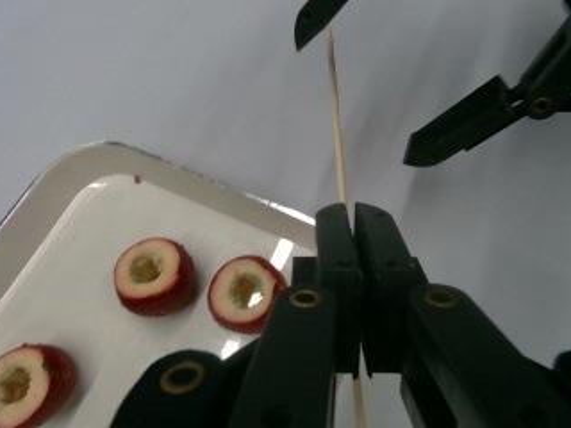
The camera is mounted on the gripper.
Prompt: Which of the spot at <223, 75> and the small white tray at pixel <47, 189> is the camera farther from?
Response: The spot at <223, 75>.

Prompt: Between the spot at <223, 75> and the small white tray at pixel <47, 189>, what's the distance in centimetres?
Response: Around 10.5 cm.

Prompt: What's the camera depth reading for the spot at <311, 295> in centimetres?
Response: Around 7.2 cm.

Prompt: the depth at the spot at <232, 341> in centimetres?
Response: Around 16.0 cm.

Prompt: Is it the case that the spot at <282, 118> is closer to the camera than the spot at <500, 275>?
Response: No.

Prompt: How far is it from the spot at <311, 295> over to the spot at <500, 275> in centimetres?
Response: Around 12.7 cm.

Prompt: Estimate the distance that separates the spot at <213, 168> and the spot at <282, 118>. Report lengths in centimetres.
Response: Around 4.5 cm.

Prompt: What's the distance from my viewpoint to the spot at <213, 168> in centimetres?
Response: Around 19.5 cm.

